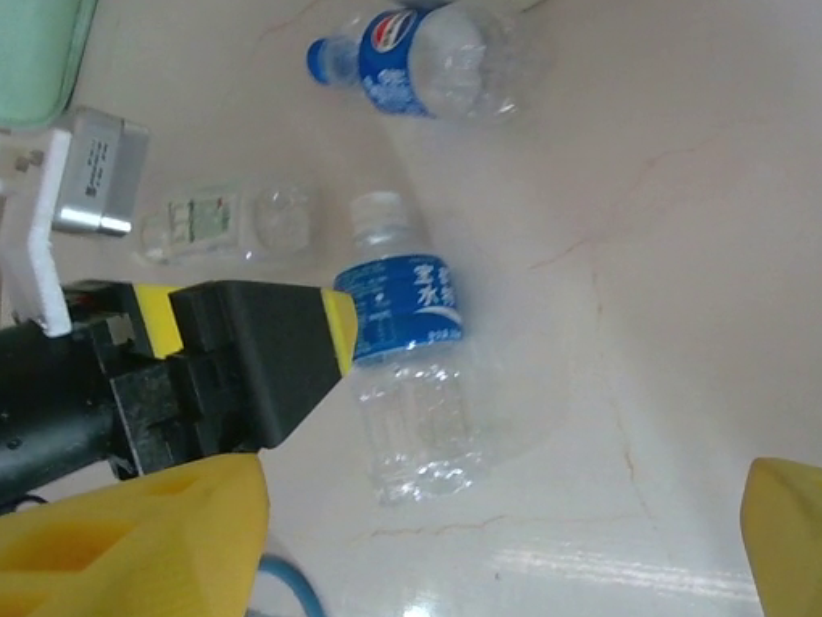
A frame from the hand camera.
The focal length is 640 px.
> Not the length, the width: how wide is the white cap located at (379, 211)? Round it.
Around 3 cm, I'd say.
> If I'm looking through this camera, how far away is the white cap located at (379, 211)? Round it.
The depth is 34 cm.
